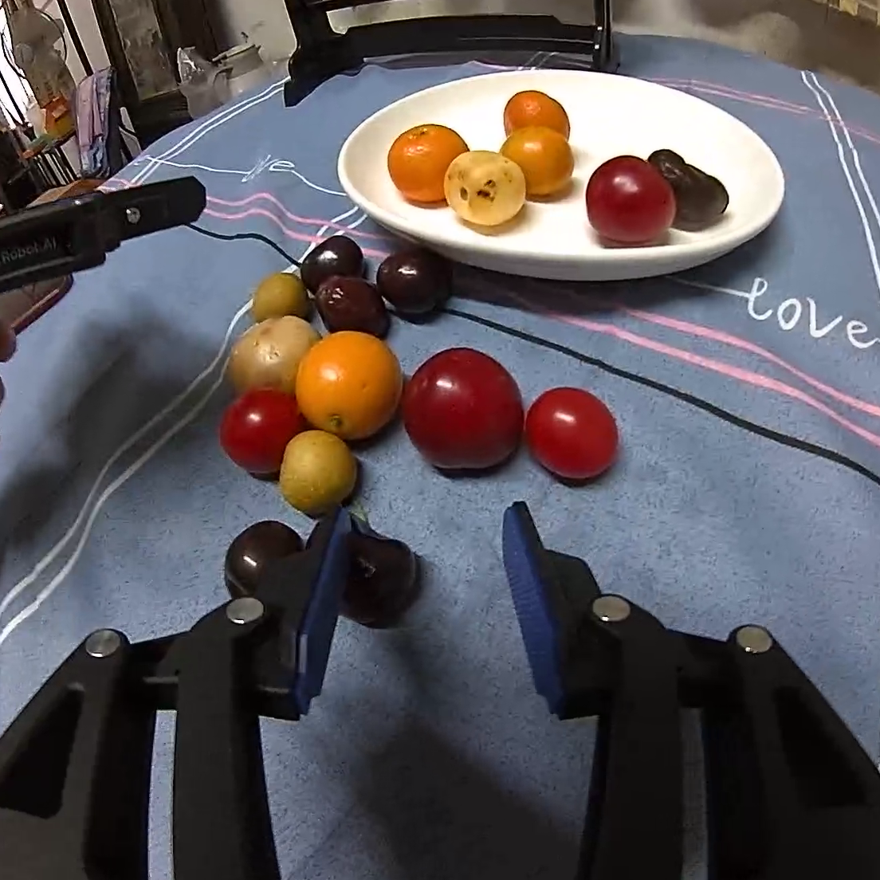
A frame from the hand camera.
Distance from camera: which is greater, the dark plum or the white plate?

The white plate is further away.

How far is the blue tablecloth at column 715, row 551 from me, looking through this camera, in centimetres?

12.6 centimetres, roughly.

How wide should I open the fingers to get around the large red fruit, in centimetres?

Looks like 3.7 centimetres.

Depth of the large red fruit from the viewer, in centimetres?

14.4 centimetres, roughly.

